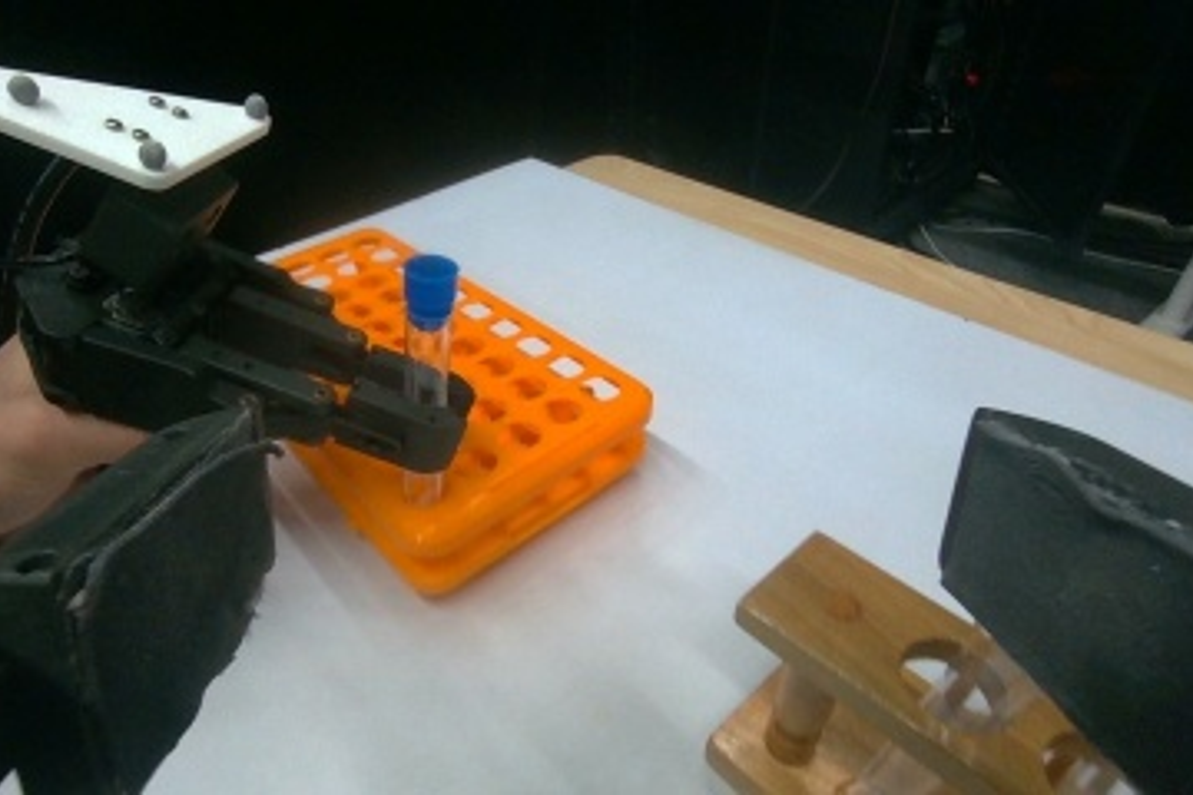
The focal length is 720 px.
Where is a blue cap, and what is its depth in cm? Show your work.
Position in the image: (432, 273)
Edge pixels: (430, 256), (430, 329)
Span in the image = 329 - 256 = 73 px
Real span ≈ 2.1 cm
Distance from the camera = focal length * real span / span in the image = 720 * 2.1 / 73 = 20.7 cm
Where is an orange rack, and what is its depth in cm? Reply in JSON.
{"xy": [561, 412], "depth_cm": 30.6}
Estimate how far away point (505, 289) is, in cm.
47.7
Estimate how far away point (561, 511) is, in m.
0.298
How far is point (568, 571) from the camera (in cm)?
29.2
